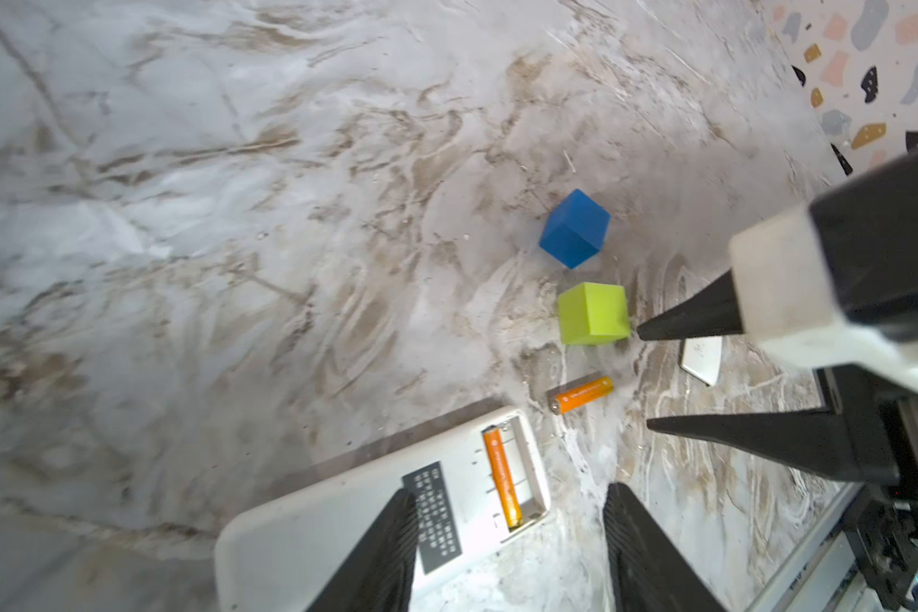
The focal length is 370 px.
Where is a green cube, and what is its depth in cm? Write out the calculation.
Pixel: (592, 307)
Edges: (558, 317), (626, 309)
Apparent size = sqrt((626 - 558)^2 + (317 - 309)^2) = 68 px
Actual size ≈ 4.1 cm
Distance = focal length * actual size / apparent size = 370 * 4.1 / 68 = 22.3 cm
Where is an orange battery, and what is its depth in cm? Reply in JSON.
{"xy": [493, 438], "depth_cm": 18.1}
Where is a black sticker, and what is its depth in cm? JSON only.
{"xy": [438, 535], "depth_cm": 15.8}
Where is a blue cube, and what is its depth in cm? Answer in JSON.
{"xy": [574, 231], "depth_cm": 22.4}
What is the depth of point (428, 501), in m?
0.160
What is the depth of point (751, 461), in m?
0.280
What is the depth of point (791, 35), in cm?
59.0
